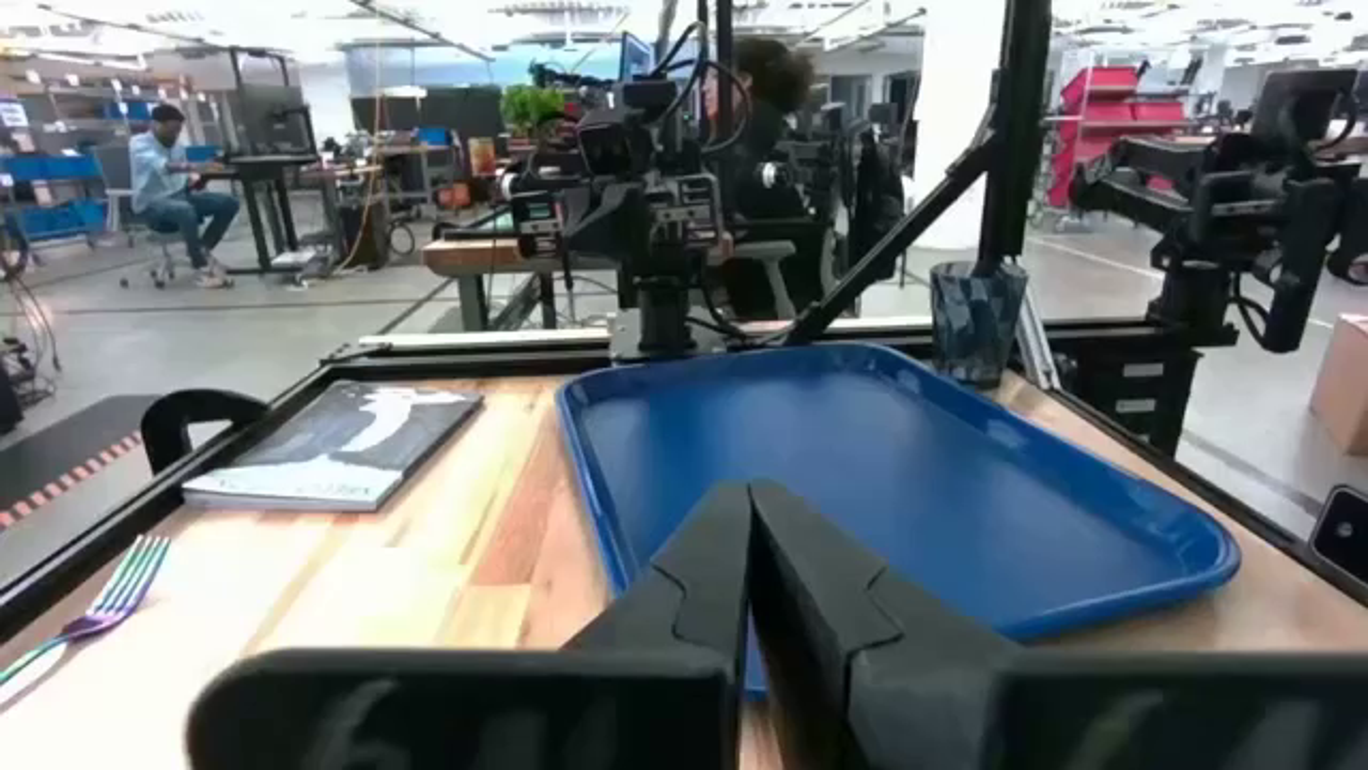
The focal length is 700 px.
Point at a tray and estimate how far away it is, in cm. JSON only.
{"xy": [1042, 537], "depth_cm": 42.7}
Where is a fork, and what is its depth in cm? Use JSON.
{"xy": [125, 589], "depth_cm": 40.7}
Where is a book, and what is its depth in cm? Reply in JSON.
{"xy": [334, 460], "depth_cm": 54.1}
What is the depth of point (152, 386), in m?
2.94
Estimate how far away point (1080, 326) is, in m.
0.78
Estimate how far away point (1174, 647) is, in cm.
33.8
